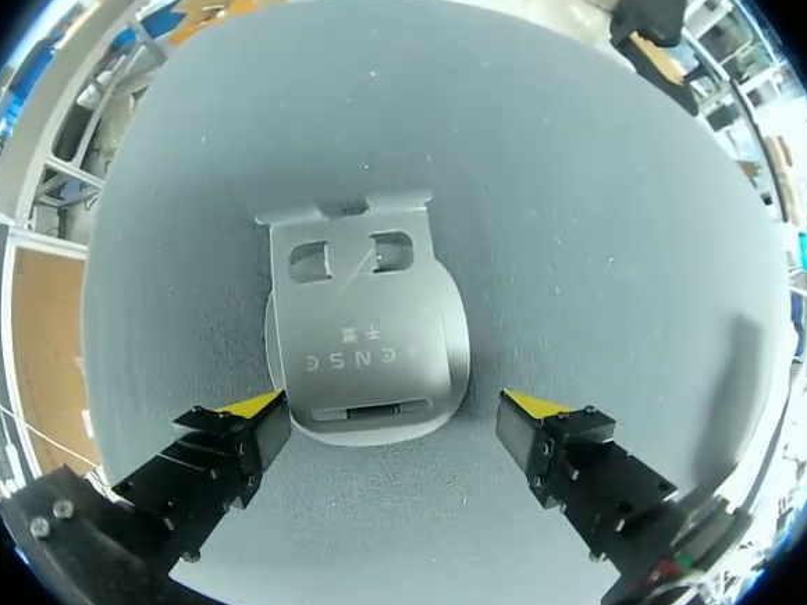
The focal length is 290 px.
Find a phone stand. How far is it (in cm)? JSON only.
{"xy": [365, 355], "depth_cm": 9.9}
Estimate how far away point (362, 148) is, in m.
0.125
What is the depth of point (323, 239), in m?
0.102
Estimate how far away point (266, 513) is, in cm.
11.2
